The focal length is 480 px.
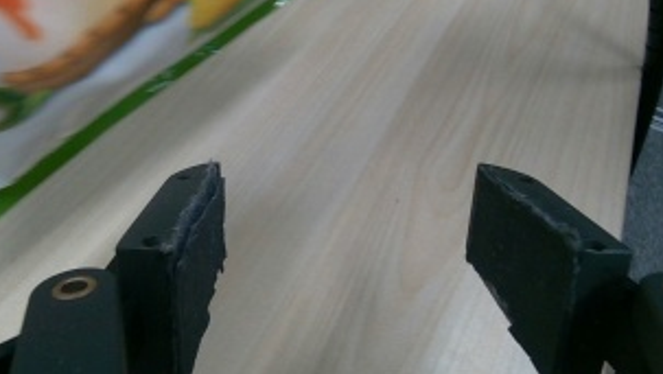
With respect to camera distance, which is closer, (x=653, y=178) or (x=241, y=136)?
(x=241, y=136)

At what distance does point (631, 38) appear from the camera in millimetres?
286

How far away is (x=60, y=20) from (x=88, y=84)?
0.054 feet

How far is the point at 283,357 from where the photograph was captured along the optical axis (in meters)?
0.158

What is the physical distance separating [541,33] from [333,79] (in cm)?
13.3

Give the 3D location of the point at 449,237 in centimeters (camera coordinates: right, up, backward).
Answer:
(4.6, -2.0, -19.2)

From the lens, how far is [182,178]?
93mm

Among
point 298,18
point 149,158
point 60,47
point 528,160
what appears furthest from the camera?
point 298,18

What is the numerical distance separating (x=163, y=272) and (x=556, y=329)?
2.39 inches

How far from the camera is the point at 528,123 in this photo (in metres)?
0.234

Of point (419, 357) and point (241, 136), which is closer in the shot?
point (419, 357)

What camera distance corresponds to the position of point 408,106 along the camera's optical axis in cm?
23.2

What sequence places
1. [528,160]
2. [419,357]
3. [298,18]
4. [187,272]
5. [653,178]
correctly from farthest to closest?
[653,178] → [298,18] → [528,160] → [419,357] → [187,272]

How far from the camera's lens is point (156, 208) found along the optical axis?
3.14 inches

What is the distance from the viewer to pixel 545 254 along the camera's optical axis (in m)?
0.079

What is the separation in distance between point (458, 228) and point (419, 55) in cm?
10.7

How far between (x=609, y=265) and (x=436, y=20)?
23.3 cm

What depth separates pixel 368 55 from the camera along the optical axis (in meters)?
0.251

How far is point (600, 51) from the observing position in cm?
27.5

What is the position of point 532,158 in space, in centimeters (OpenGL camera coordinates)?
(9.2, 1.3, -22.1)

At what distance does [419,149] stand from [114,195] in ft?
0.431

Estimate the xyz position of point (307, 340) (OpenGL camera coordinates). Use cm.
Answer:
(-0.8, -5.2, -16.2)
